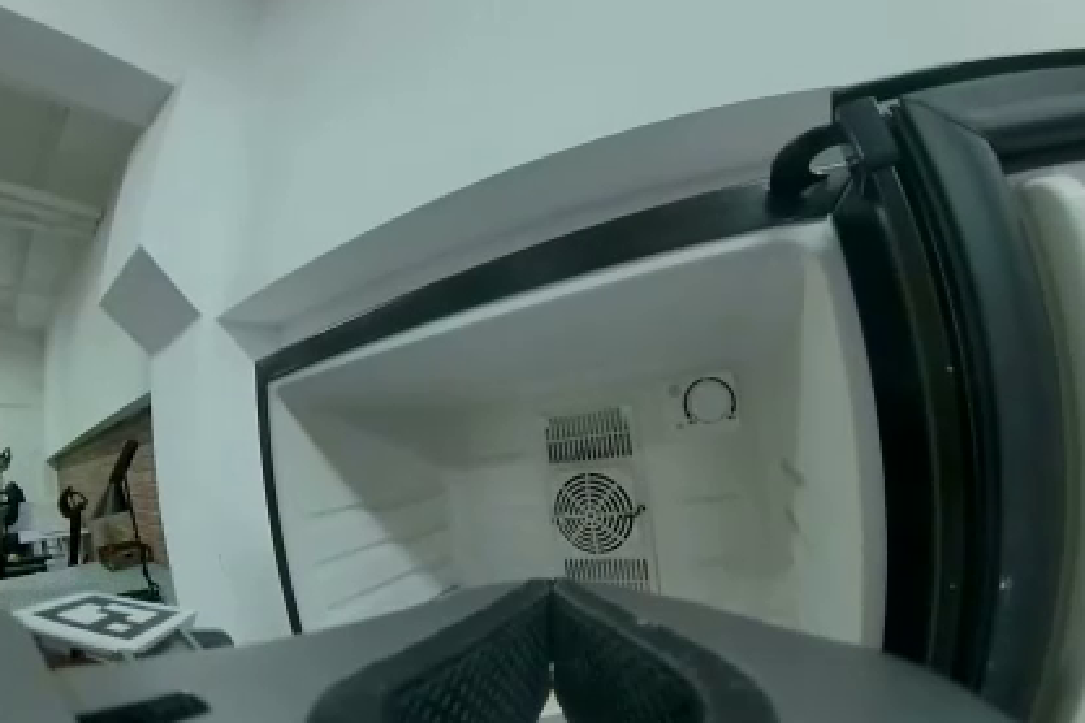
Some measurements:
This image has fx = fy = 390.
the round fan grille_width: 8.0 cm
